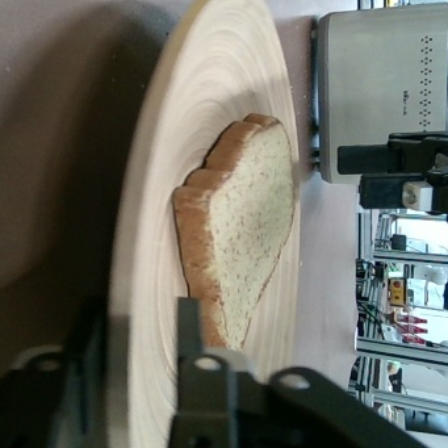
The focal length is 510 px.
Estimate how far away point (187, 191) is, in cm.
22.8
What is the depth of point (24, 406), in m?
0.10
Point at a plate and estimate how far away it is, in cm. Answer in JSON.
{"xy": [220, 72], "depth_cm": 25.8}
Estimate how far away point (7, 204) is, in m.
0.17
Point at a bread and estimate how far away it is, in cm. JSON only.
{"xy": [235, 204], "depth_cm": 25.4}
